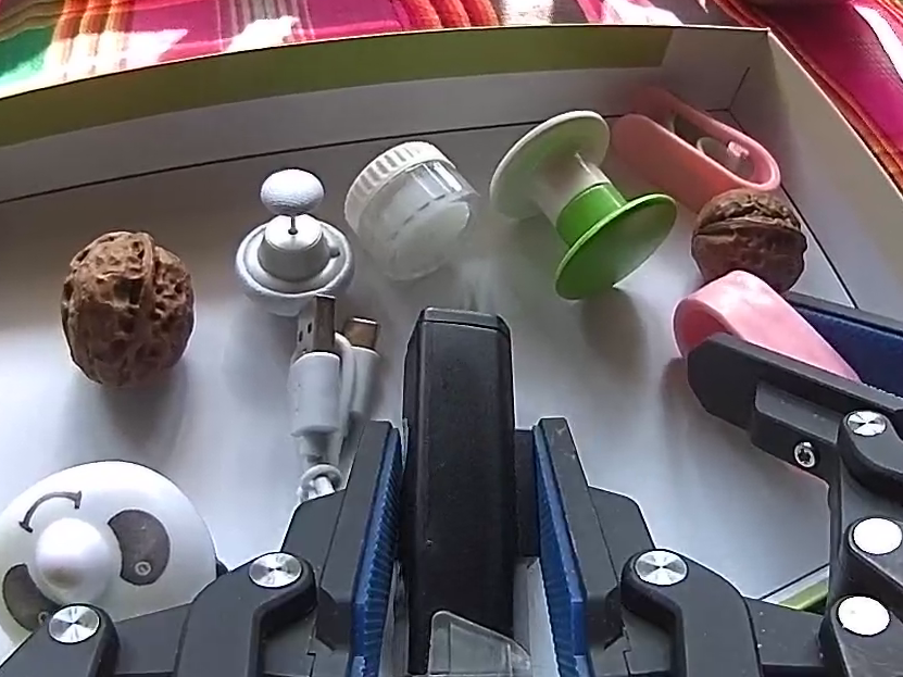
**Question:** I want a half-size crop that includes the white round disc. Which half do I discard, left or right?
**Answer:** right

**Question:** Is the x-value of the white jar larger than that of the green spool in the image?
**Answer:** no

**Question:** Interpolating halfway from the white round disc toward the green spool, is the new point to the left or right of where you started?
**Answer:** right

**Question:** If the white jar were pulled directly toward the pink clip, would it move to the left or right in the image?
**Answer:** right

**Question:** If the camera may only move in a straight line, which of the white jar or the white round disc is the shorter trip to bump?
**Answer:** the white round disc

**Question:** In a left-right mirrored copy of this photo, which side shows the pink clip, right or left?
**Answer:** left

